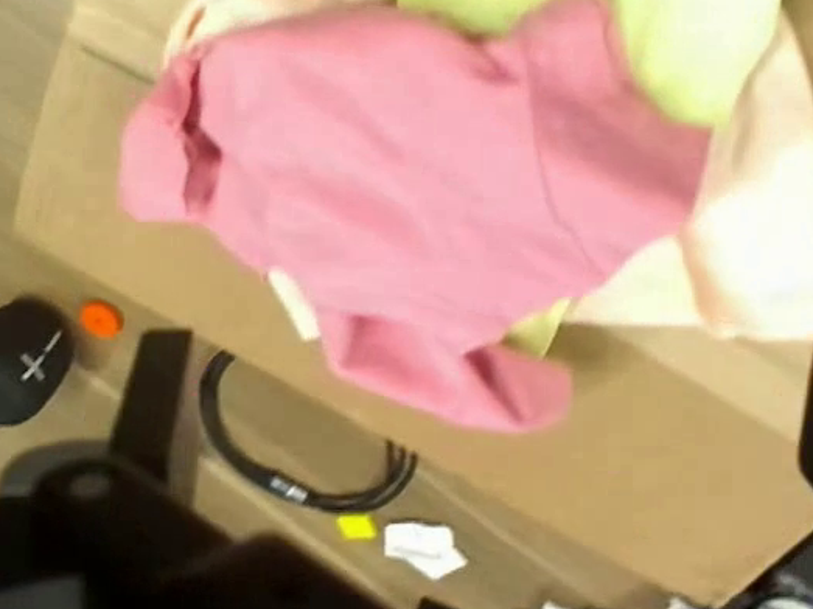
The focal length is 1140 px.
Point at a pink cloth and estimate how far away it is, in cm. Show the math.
Position in the image: (418, 165)
Edge pixels: (232, 33), (612, 273)
Size in pixels = sqrt((612 - 232)^2 + (273 - 33)^2) = 449 px
True size: about 18.6 cm
Depth = focal length * true size / size in pixels = 1140 * 18.6 / 449 = 47.2 cm
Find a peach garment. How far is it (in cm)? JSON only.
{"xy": [737, 277], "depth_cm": 51.2}
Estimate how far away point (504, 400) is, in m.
0.543
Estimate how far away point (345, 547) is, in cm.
116.9
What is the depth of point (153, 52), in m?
0.569
